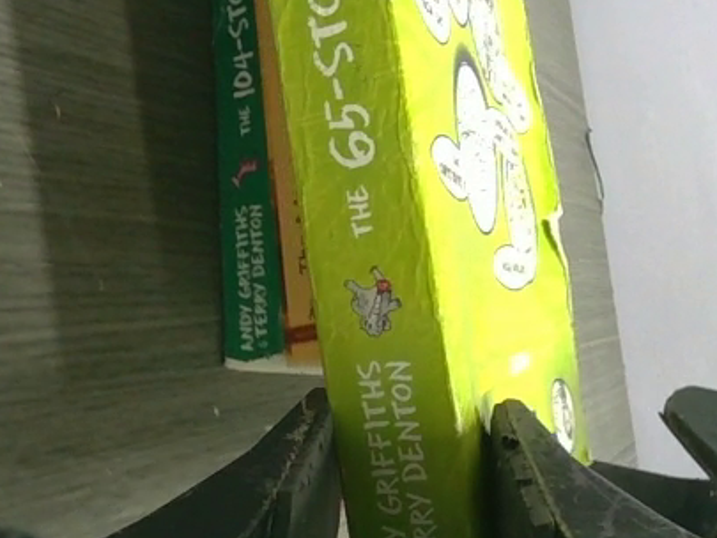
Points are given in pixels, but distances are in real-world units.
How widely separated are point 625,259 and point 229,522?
0.539 m

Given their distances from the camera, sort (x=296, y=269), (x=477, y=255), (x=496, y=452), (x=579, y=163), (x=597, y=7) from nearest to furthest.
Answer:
1. (x=496, y=452)
2. (x=477, y=255)
3. (x=296, y=269)
4. (x=579, y=163)
5. (x=597, y=7)

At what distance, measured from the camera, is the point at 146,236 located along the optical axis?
0.196 meters

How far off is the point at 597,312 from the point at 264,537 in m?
0.478

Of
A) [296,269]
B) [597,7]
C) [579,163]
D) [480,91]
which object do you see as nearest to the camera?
[480,91]

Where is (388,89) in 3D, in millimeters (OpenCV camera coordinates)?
(5, -28, 123)

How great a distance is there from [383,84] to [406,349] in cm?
4.2

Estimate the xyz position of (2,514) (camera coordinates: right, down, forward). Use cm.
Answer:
(-6.9, 4.8, 15.1)

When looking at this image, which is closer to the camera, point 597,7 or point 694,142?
point 694,142

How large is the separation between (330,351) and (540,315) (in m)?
0.077

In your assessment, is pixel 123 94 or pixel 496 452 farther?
pixel 123 94

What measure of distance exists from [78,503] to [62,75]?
0.097 metres

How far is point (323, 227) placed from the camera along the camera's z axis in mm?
126

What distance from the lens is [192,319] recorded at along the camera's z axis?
20.3cm

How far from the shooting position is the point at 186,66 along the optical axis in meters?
0.220

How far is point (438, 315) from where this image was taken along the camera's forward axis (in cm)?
12.0

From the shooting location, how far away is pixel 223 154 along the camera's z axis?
22.0cm

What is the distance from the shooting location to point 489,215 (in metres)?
0.155

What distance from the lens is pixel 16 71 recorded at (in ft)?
0.574

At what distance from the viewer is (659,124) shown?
57.1 cm

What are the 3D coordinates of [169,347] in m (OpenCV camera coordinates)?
(-0.047, 0.020, 0.195)

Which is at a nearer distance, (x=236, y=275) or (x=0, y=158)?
(x=0, y=158)

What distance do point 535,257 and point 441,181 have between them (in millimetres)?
66
